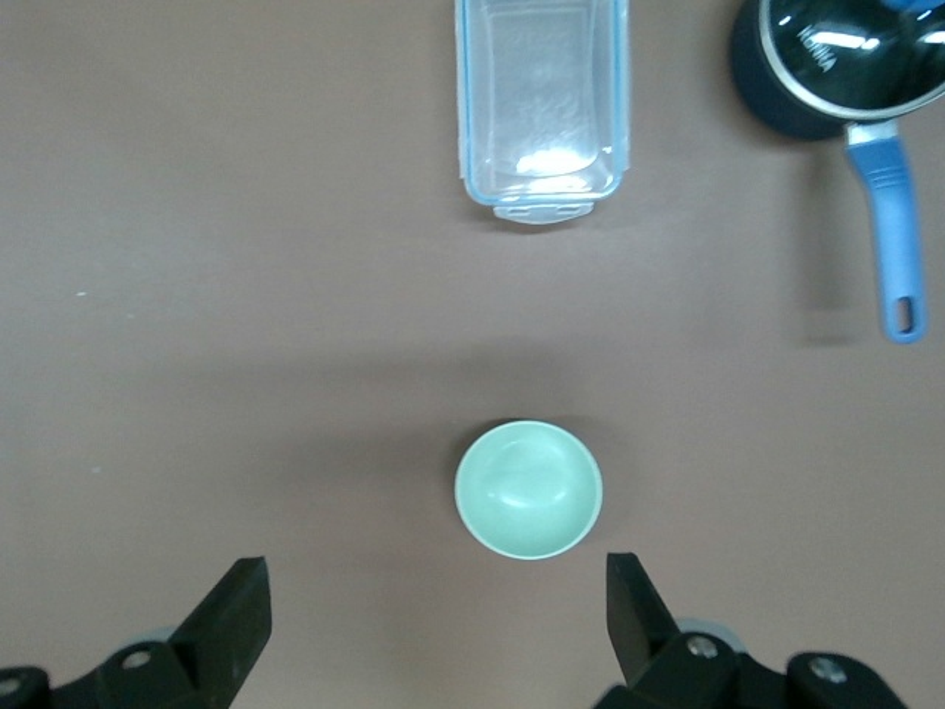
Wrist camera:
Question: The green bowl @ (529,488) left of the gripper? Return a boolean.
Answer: false

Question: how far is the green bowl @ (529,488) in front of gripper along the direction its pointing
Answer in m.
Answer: 0.397

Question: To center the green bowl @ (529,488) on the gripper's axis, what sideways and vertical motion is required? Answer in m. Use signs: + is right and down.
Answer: 0.068, 0.118

